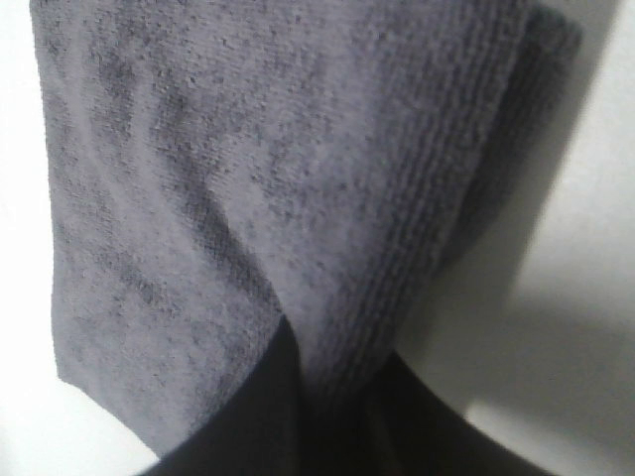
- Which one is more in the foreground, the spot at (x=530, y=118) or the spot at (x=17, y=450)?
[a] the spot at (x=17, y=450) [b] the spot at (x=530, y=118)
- b
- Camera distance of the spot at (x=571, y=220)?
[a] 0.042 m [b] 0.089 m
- b
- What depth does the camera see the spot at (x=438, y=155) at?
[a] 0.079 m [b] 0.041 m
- a
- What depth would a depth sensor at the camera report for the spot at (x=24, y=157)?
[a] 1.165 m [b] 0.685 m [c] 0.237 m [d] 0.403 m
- c
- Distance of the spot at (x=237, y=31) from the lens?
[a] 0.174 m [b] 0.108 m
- b
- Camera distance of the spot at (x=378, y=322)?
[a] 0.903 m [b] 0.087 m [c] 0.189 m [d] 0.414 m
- b
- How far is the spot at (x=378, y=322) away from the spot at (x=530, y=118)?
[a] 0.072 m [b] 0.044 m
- b
